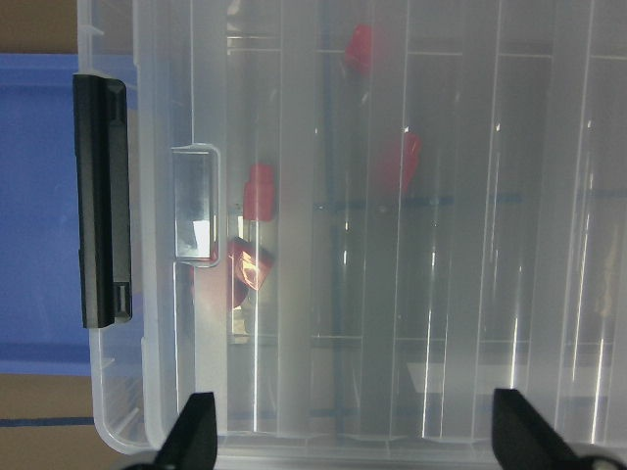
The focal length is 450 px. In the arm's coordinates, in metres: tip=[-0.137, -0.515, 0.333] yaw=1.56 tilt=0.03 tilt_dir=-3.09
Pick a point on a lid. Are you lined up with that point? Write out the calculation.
Lid: pixel (260, 191)
Where the gripper would land: (330, 263)
Offset right in the picture ~ -0.049 m
Offset up in the picture ~ 0.075 m
Picture right, in the arm's axes = (cos(yaw), sin(yaw)) = (cos(1.56), sin(1.56)) = (0.011, 1.000)
Picture up, in the arm's axes = (-sin(yaw), cos(yaw)) = (-1.000, 0.011)
Move = offset right * picture right + offset up * picture up = -0.049 * (0.011, 1.000) + 0.075 * (-1.000, 0.011) = (-0.076, -0.048) m
Goal = tip + move = (-0.137, -0.515) + (-0.076, -0.048) = (-0.213, -0.563) m
Distance to move = sqrt((-0.076)**2 + (-0.048)**2) = 0.090 m
Lined up (within 0.02 m)? 0.090 >= 0.02, so no
